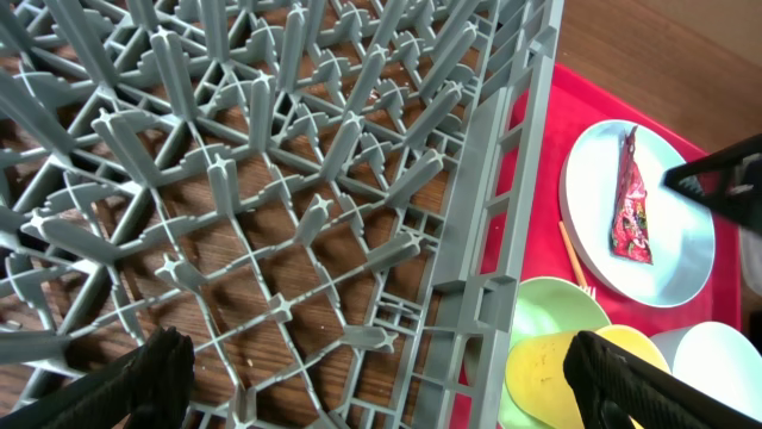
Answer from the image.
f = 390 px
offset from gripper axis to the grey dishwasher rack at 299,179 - left by 6 centimetres, down by 2 centimetres
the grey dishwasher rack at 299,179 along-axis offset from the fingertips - 18 centimetres
